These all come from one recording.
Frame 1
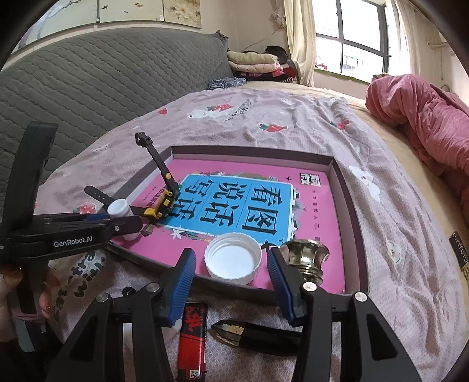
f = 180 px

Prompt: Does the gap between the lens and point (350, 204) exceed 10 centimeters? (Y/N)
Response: Y

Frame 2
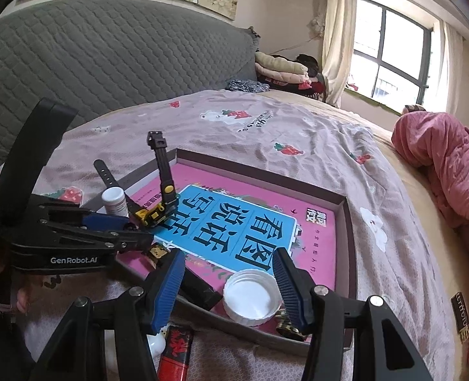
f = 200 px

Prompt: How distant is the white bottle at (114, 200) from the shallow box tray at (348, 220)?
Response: 28.5 centimeters

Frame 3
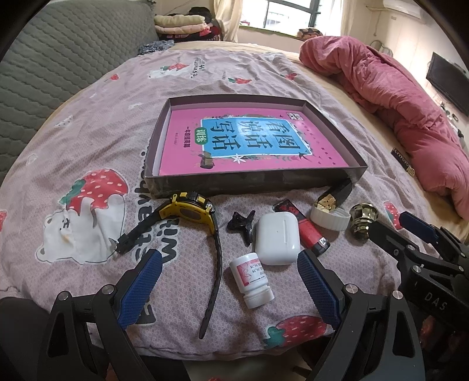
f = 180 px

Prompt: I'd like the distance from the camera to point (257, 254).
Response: 16.4 centimeters

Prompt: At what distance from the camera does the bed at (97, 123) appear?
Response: 27.6 centimeters

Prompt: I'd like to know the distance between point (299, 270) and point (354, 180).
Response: 20.7 centimeters

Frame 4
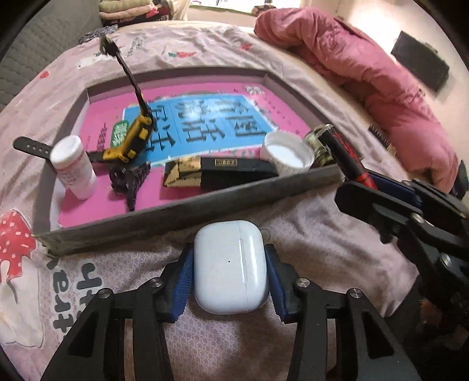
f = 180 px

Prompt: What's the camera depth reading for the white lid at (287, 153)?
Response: 17.0 centimeters

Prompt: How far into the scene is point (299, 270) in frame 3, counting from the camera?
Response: 10.9 centimeters

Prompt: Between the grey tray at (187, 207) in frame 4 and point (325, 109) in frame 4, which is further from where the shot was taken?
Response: Point (325, 109) in frame 4

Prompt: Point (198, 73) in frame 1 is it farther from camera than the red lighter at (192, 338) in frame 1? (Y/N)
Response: Y

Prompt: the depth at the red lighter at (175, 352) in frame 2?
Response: 11.4 centimeters

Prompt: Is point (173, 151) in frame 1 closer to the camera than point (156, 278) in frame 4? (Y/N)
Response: N

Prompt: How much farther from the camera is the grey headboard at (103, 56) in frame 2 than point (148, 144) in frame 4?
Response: 33.3 centimeters

